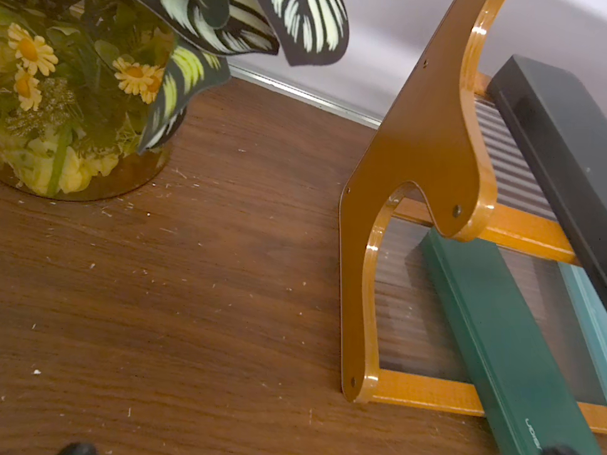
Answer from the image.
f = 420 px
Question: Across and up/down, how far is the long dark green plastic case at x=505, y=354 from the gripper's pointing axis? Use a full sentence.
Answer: It's 13.2 centimeters to the right and 14.7 centimeters down in the gripper's frame.

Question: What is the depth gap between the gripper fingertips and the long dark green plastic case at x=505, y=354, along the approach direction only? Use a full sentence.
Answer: For the fingertips to be even with the long dark green plastic case at x=505, y=354, the arm must advance 17.9 centimeters.

